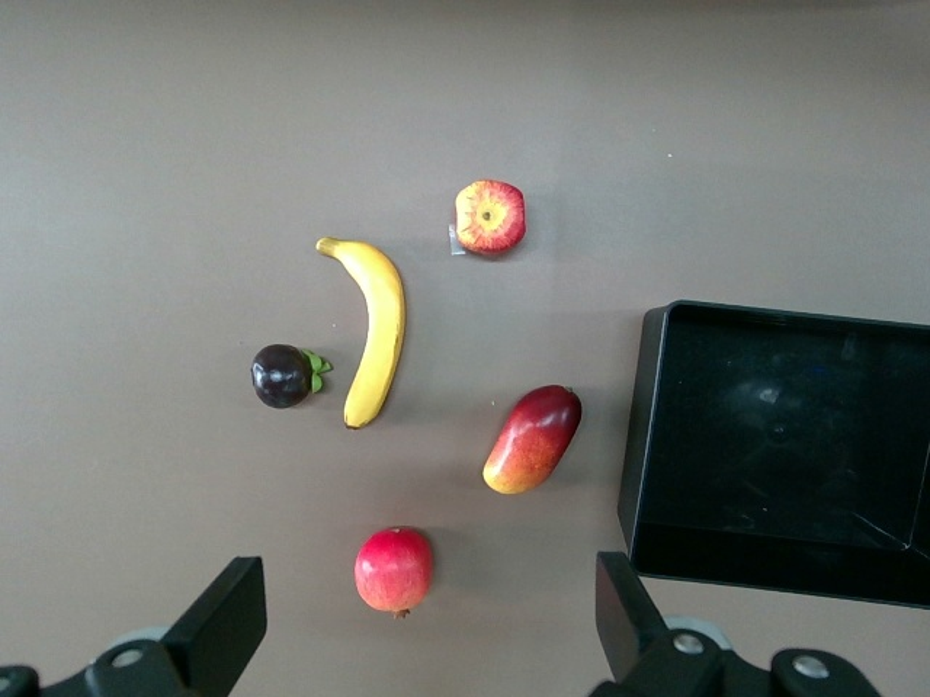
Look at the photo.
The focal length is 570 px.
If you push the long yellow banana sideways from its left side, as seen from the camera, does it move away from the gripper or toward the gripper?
toward the gripper
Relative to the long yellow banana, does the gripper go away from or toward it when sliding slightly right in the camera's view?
away from
